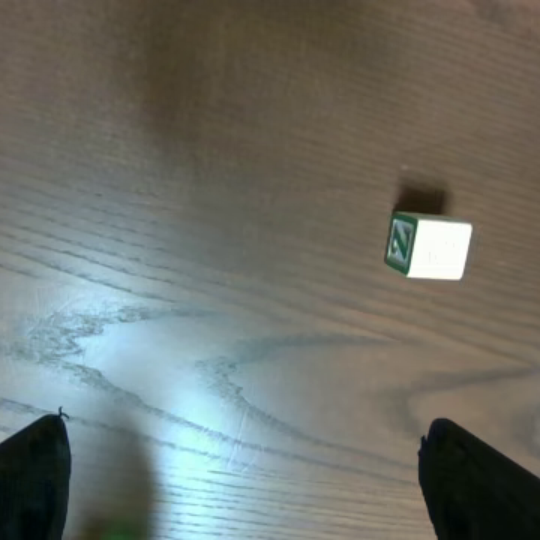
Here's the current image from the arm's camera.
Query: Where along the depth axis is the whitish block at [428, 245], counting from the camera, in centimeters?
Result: 24.0 centimeters.
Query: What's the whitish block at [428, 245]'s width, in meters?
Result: 0.039 meters.
